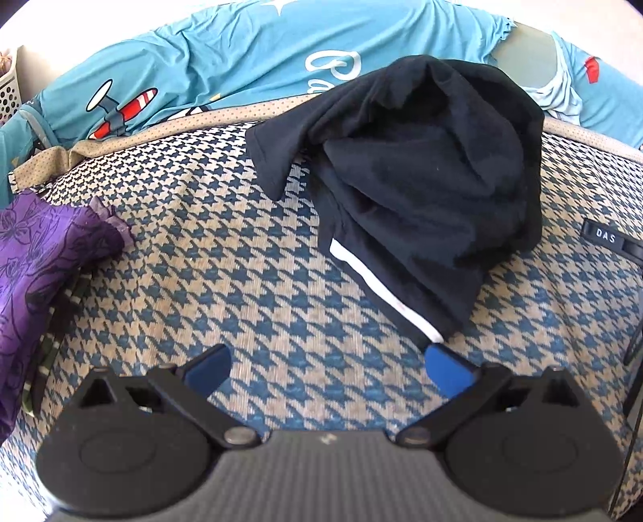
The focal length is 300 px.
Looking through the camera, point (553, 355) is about 0.17 meters away.
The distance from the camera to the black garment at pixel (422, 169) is 0.16 meters.
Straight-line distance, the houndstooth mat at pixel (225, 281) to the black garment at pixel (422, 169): 0.17 meters.
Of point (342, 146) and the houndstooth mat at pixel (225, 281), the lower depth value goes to point (342, 146).
